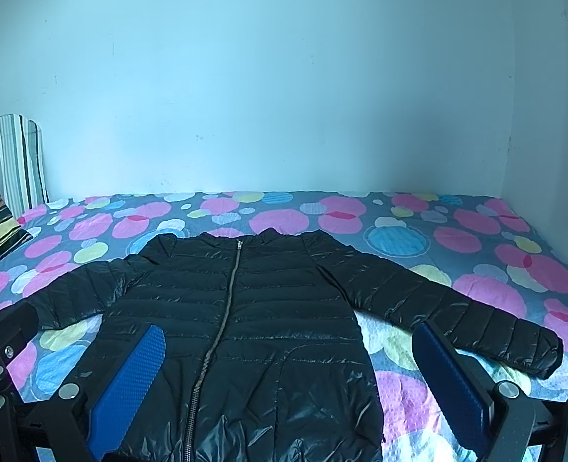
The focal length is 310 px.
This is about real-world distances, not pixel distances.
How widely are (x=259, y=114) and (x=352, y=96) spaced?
297mm

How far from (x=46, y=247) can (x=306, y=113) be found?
0.90 meters

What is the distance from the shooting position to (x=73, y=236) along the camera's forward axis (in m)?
0.77

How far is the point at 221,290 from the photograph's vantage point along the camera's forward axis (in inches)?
20.75

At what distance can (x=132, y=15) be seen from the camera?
0.77 metres

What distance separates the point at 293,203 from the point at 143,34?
2.572 feet

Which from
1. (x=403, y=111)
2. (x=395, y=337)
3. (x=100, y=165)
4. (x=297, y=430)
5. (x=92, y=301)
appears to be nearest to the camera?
(x=297, y=430)

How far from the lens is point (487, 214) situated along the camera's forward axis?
831 mm

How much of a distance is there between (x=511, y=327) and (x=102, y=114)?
130.4 centimetres

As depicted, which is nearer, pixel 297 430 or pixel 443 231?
pixel 297 430

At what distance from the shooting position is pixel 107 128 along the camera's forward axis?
94.6 centimetres

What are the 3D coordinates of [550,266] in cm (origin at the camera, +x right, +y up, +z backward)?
(67.1, -8.3, -54.9)

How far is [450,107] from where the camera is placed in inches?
33.75

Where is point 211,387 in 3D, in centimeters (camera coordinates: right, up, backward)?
(-8.1, -17.2, -30.1)

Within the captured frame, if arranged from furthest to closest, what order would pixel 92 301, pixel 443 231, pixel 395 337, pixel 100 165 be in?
pixel 100 165
pixel 443 231
pixel 92 301
pixel 395 337

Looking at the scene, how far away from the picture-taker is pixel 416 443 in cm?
25.8

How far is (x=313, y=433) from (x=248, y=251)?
0.43 metres

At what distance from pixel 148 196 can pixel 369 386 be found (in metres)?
0.97

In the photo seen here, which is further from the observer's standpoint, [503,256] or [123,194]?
[123,194]

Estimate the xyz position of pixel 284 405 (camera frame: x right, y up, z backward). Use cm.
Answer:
(0.0, -18.5, -28.9)

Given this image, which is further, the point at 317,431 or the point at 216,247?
the point at 216,247

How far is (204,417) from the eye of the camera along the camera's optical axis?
0.26 m

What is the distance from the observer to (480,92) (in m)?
0.82
